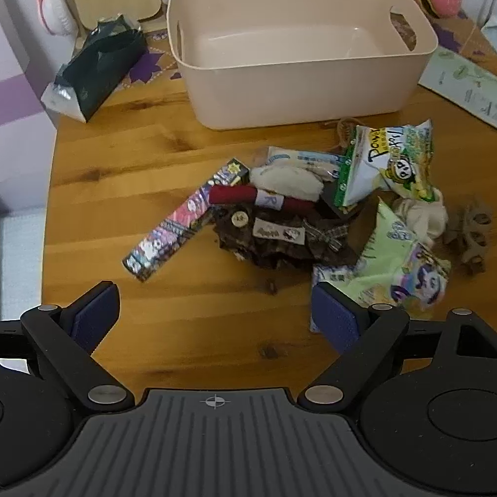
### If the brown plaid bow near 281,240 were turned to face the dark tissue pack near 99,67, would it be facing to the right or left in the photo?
left

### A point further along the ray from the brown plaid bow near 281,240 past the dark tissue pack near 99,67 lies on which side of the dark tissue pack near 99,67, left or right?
left

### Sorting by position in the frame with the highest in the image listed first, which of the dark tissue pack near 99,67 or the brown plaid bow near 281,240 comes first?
the dark tissue pack

